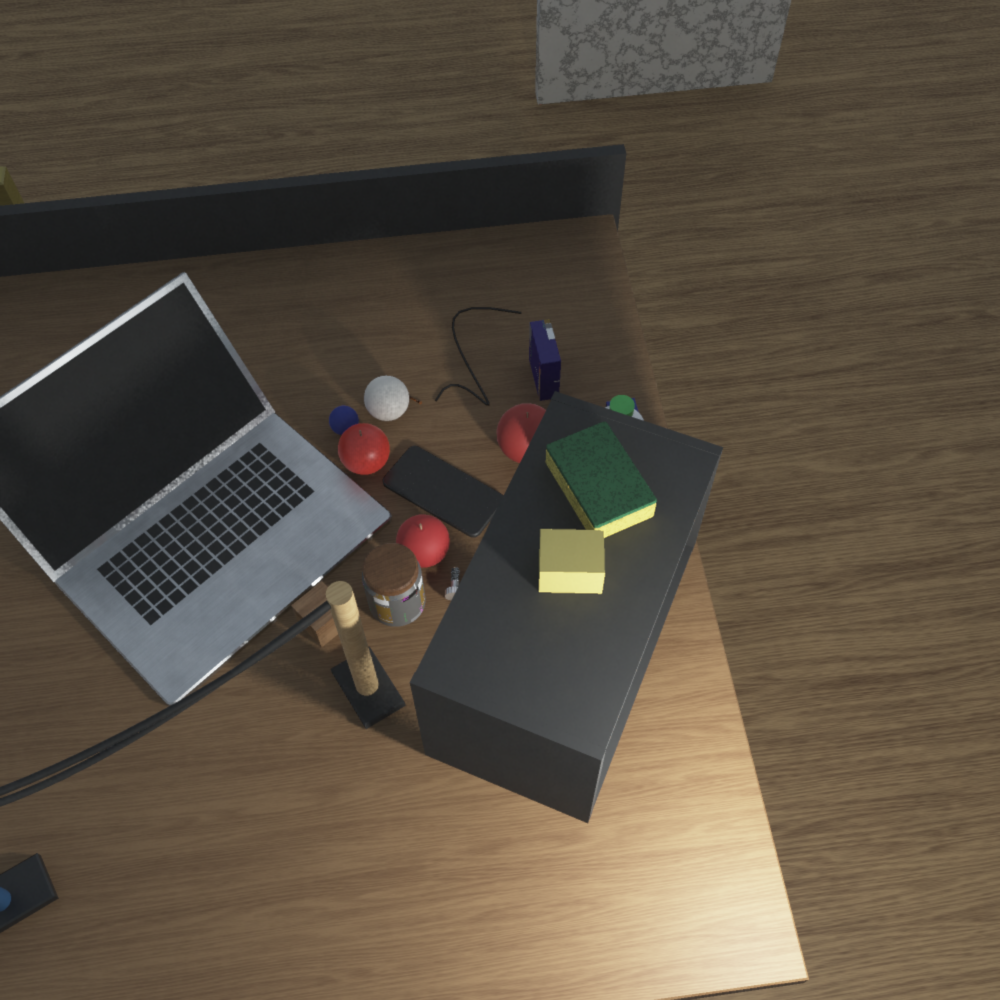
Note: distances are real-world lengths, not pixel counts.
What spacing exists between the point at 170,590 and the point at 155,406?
23.6 centimetres

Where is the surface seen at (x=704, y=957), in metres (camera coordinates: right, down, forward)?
(0.212, 0.474, 1.139)

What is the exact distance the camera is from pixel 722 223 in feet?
8.46

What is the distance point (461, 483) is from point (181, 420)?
0.37 metres

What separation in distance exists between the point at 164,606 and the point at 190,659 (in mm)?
81

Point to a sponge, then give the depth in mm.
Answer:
(600, 480), 1146 mm

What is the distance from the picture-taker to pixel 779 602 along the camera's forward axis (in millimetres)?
2067

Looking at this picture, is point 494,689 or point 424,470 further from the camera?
point 424,470

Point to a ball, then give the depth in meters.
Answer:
(386,398), 1.450 meters

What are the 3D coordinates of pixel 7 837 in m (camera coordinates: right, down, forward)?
(-0.543, 0.372, 1.211)

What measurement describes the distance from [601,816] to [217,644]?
1.622 ft

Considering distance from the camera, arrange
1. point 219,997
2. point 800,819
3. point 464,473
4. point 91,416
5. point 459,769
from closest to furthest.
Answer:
point 219,997, point 459,769, point 91,416, point 464,473, point 800,819

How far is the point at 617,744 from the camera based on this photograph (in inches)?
49.07

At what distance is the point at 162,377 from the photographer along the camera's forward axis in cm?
139.1

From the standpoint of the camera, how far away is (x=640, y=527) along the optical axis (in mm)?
1154

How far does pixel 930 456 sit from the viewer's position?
223.3cm

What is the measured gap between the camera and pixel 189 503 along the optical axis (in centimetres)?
141.8

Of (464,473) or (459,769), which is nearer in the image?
(459,769)

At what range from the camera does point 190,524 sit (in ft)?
4.60
